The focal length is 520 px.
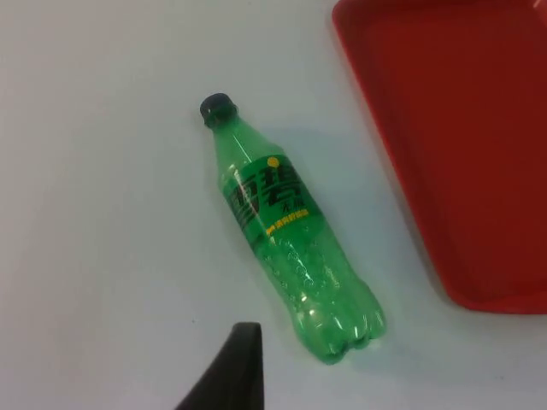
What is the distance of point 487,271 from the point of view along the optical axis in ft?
1.444

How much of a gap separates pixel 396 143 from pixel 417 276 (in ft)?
0.416

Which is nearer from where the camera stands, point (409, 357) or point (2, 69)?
point (409, 357)

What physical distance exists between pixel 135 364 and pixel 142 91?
24.8cm

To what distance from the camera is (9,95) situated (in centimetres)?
47.2

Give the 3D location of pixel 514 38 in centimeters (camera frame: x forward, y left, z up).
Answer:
(56.8, -25.5, 18.9)

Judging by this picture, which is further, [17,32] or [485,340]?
[17,32]

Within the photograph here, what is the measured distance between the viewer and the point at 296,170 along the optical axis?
42.3 centimetres

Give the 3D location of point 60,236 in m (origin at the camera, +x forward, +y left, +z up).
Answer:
(0.417, 0.171, -0.017)

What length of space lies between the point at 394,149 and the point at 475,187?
0.265ft

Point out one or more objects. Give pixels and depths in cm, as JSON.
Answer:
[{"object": "tray", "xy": [453, 127], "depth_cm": 50.4}]

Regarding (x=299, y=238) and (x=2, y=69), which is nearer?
(x=299, y=238)

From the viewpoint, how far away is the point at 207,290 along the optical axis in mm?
409

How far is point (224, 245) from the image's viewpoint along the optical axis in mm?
428

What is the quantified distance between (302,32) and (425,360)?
0.342 meters

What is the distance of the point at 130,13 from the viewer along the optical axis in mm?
532

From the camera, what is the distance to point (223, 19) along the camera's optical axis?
542mm

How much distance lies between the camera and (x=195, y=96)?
1.619 ft
